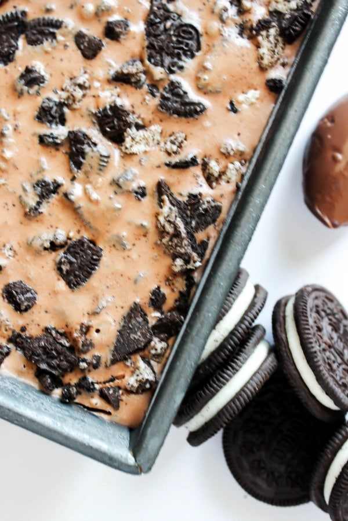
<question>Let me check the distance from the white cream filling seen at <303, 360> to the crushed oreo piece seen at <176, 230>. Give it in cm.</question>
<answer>6.8</answer>
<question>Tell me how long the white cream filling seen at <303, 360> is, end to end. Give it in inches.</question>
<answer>1.5</answer>
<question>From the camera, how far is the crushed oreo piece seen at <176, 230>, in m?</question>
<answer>0.269</answer>
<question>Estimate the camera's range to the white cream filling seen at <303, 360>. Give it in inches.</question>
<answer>11.8</answer>
